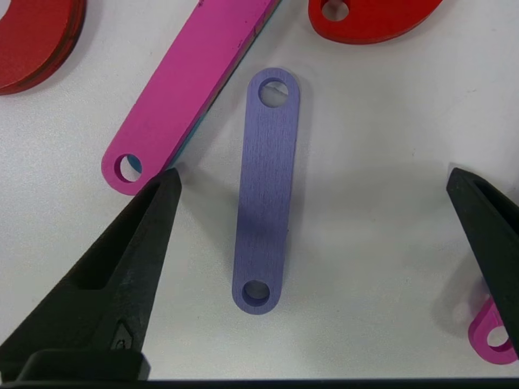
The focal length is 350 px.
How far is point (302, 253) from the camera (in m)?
0.132
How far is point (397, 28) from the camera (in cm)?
11.6
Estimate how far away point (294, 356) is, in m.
0.136
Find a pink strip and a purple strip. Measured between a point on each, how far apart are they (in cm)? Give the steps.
Pink strip: pixel (183, 92), depth ≈ 11.8 cm
Purple strip: pixel (266, 189), depth ≈ 12.2 cm
Offset in the image plane ≈ 4.4 cm
Depth offset = 12.2 − 11.8 = 0.4 cm
Total distance = √(offset in the image plane² + depth offset²) = √(4.4² + 0.4²) = 4.4 cm
